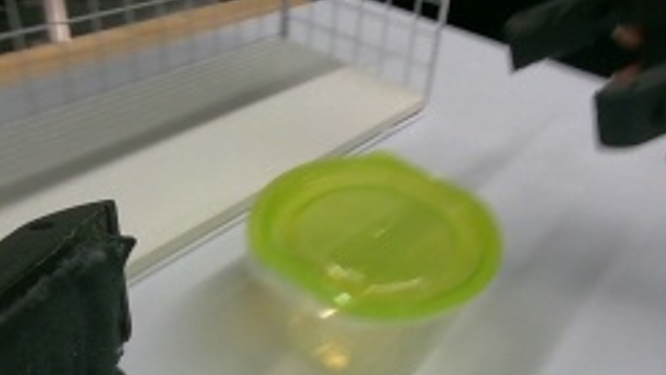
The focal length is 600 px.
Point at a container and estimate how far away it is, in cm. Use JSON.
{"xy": [371, 261], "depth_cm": 24.4}
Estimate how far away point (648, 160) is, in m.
0.46
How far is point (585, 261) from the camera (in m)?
0.35
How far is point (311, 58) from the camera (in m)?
0.50
